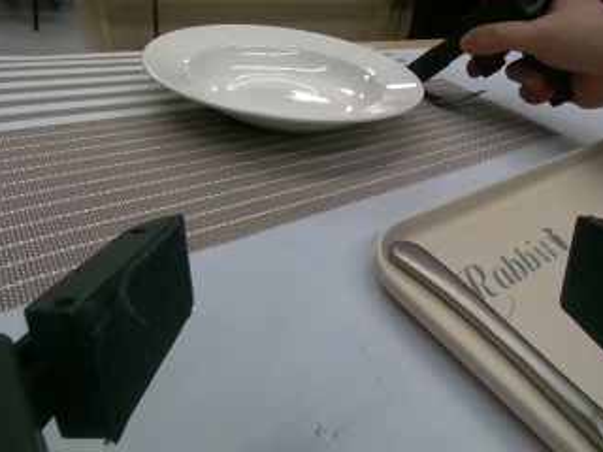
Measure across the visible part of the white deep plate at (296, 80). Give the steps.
Physical span ≈ 19.8 cm
Edge pixels: (144, 59), (420, 99)
Apparent span = √((420 - 144)² + (99 - 59)²) = 279 px
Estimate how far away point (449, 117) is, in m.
0.377
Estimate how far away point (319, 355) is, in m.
0.158
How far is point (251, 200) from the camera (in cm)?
22.9
